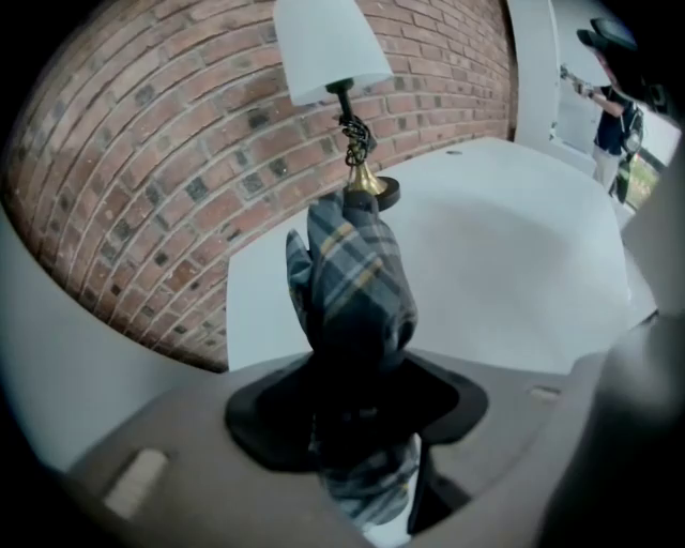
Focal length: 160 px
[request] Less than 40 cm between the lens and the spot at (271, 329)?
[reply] yes
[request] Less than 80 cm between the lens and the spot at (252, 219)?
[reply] yes
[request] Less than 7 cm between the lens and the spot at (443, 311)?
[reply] no
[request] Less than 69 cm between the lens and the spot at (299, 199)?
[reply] yes
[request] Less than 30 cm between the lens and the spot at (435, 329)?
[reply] yes
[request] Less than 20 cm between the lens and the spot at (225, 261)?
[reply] no
